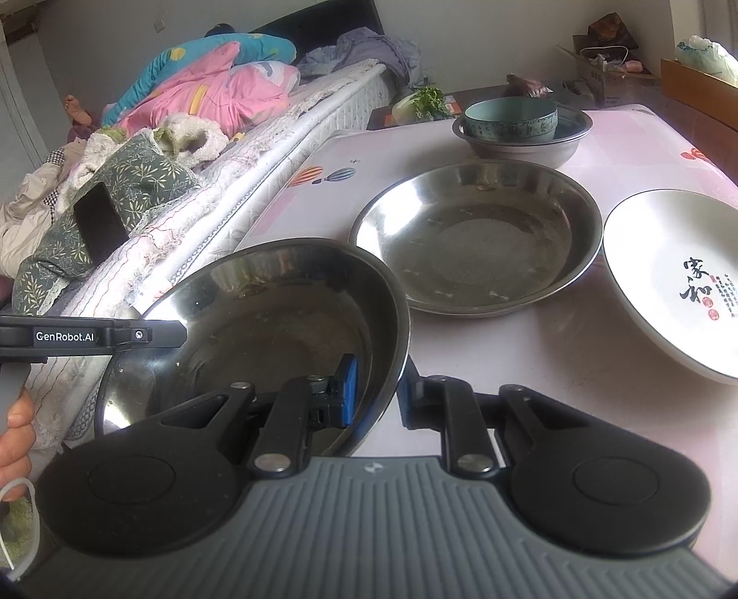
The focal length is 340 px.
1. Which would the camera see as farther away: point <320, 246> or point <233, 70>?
Point <233, 70>.
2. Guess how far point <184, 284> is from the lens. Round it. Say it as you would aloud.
Eight inches.
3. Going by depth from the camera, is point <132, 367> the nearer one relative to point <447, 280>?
Yes.
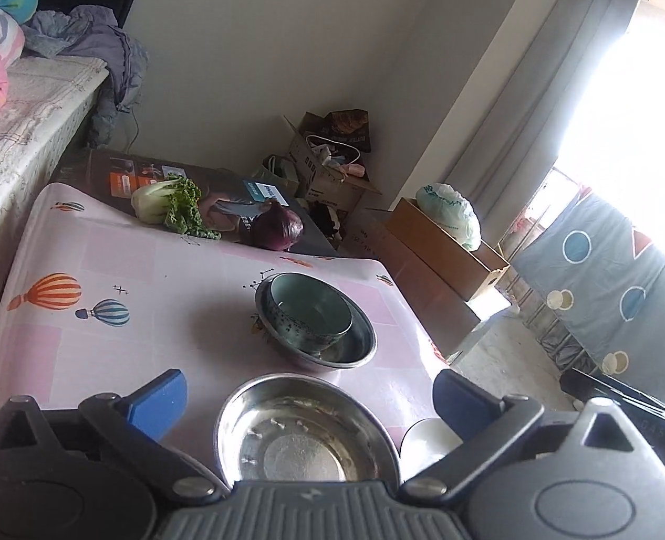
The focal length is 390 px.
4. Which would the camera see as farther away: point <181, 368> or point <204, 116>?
Point <204, 116>.
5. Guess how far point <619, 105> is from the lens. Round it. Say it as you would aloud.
Seventy-six inches.
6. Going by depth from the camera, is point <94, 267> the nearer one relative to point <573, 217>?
Yes.
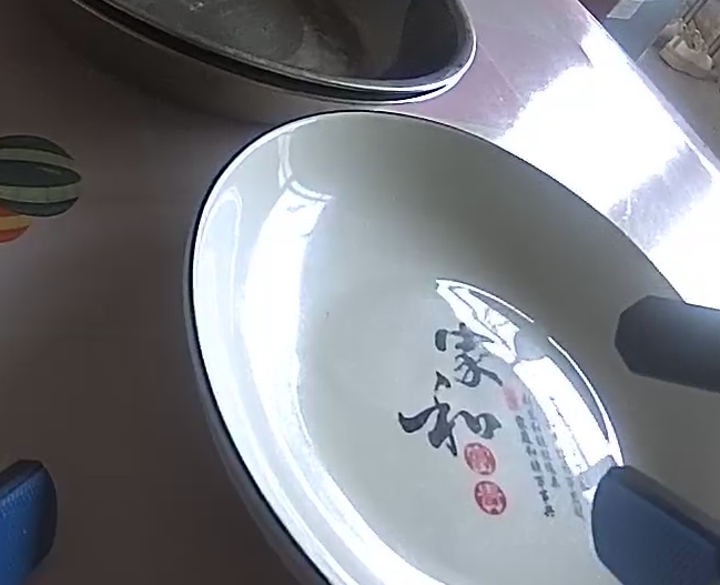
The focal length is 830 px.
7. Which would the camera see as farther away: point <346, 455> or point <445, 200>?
Point <445, 200>.
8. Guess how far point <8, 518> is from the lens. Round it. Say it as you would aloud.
Five inches.
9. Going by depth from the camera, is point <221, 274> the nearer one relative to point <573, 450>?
Yes.
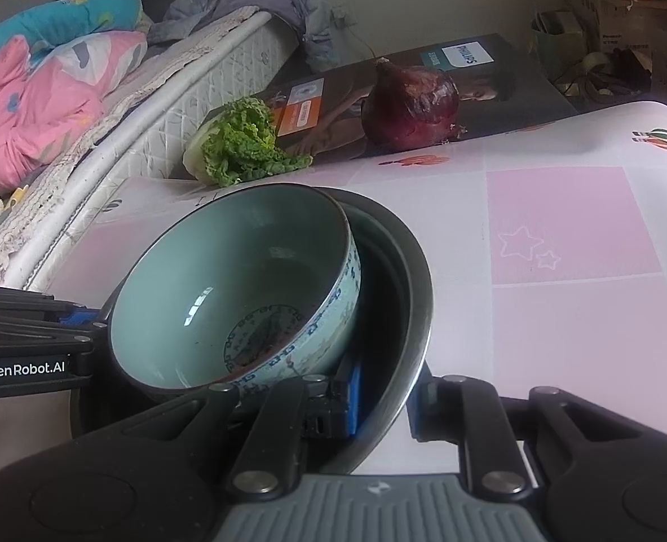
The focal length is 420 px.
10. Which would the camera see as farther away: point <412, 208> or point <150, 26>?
Point <150, 26>.
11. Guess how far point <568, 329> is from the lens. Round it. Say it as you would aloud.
Seven inches.
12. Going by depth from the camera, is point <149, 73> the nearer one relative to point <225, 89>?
Yes.
